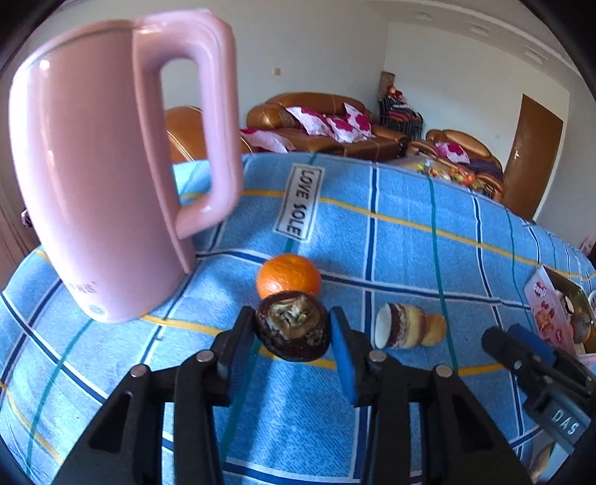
Prompt: depth check: the orange at [289, 278] vs the dark brown mangosteen at [293, 325], which is farther
Response: the orange

Prompt: does point [349, 133] sit further than 110 cm away from the lens
Write 1 for yes and 0 for no.
Response: 1

Prompt: Are the camera and point [375, 134] separated by more than 180 cm? Write 1 for yes and 0 for no.
Response: 1

Prompt: What distance is point [193, 103] from the camera at? Report lengths in cm.
Response: roughly 157.2 cm

Prompt: Need to know the nearer one: point [182, 247] or point [104, 189].
Response: point [104, 189]

Prompt: Estimate how far from the lens point [125, 237] is. Report lengths in cm.
Response: roughly 12.2 cm

Prompt: Give me the depth of point [319, 414]. Report lengths in cm.
Response: roughly 11.0 cm

